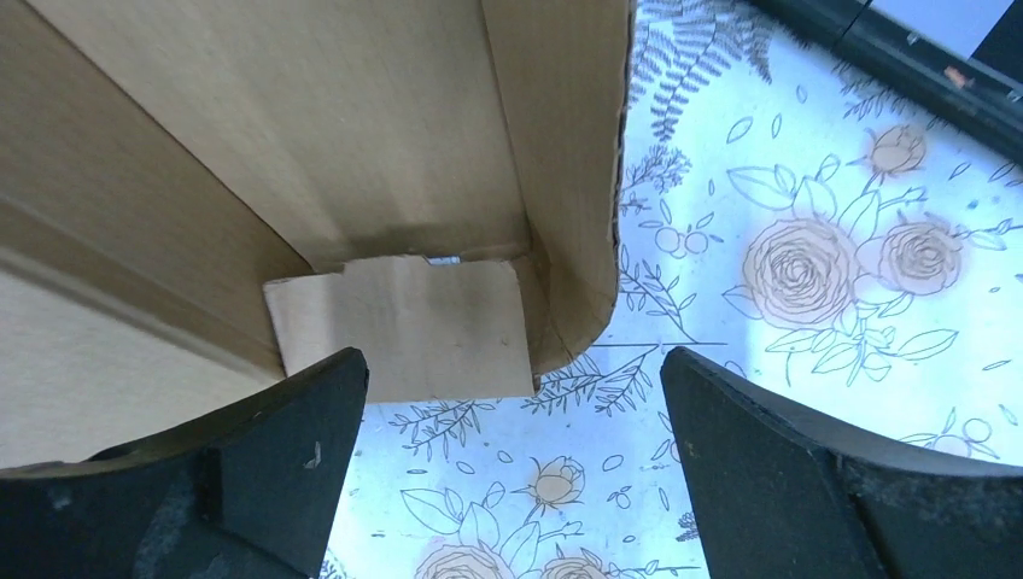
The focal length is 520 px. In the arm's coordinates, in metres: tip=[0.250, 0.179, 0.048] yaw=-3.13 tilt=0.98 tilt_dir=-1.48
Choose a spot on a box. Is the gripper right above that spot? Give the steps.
Box: at (362, 157)
Going straight down, the gripper lands at: (526, 357)
Offset right in the image ≈ -0.040 m
Offset up in the image ≈ 0.056 m
Image right, in the arm's axes = (cos(yaw), sin(yaw)) = (cos(-3.13), sin(-3.13)) = (-1.000, -0.012)
Image up, in the arm's axes = (-sin(yaw), cos(yaw)) = (0.012, -1.000)
Move = offset right × image right + offset up × image up = -0.040 × (-1.000, -0.012) + 0.056 × (0.012, -1.000) = (0.041, -0.056) m
Target = tip + move = (0.250, 0.179) + (0.041, -0.056) = (0.291, 0.123) m
Length of the move = √(0.041² + (-0.056)²) = 0.069 m
Lined up (within 0.02 m)? 0.069 ≥ 0.02, so no
